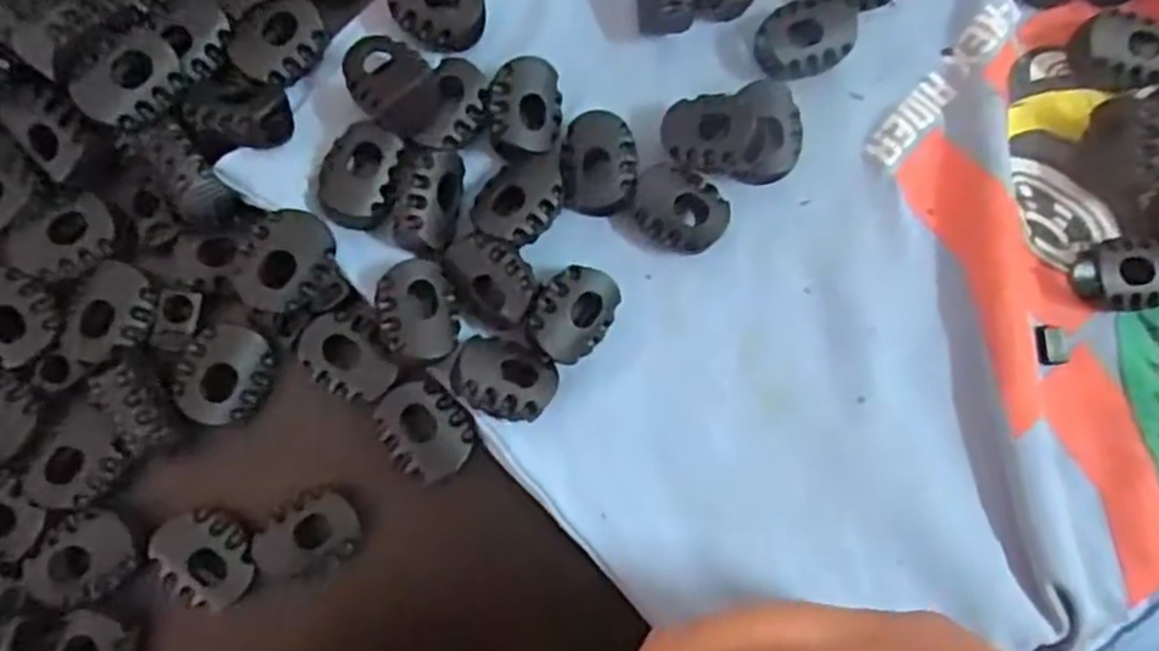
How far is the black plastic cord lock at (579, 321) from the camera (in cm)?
17.8
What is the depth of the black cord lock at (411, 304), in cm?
17.0
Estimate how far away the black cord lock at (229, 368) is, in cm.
17.0
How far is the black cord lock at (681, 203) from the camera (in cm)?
18.4
